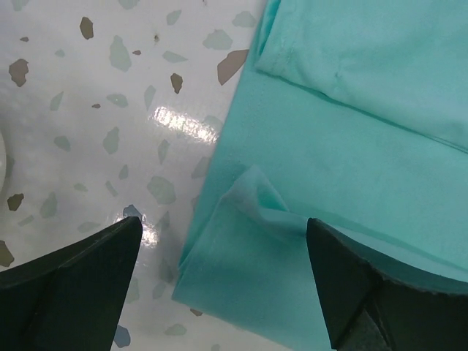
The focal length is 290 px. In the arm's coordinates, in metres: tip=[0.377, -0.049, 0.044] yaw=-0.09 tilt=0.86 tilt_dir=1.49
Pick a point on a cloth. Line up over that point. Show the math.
Cloth: pixel (387, 184)
Going straight down, the gripper lands at: (225, 217)
Offset right in the picture: about 0.103 m
Offset up in the picture: about 0.021 m
Picture right, in the arm's axes = (cos(yaw), sin(yaw)) = (cos(-0.09), sin(-0.09)) = (0.996, -0.090)
Picture up, in the arm's axes = (-sin(yaw), cos(yaw)) = (0.090, 0.996)
Move = offset right * picture right + offset up * picture up = 0.103 * (0.996, -0.090) + 0.021 * (0.090, 0.996) = (0.104, 0.012) m
Goal = tip + move = (0.377, -0.049) + (0.104, 0.012) = (0.481, -0.037) m
Length of the move = sqrt(0.104^2 + 0.012^2) = 0.105 m
Lined up before moving (within 0.02 m)? 0.105 >= 0.02, so no
